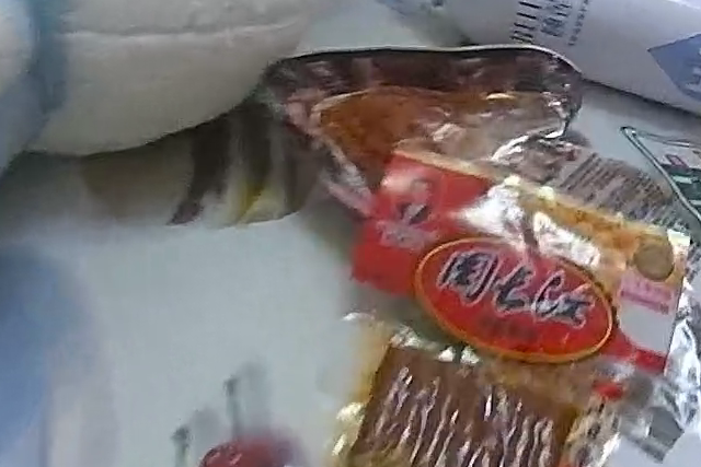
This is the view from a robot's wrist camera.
**Question:** Horizontal direction for moving the oval label to the white spray bottle? (left/right)
**Answer:** Right.

**Question:** Which way, up or down in the image, would the oval label have to slide to end up at the white spray bottle?
**Answer:** Up.

**Question:** Is the oval label too big across to fit between gripper fingers set to 7 centimeters? (yes/no)
**Answer:** No.

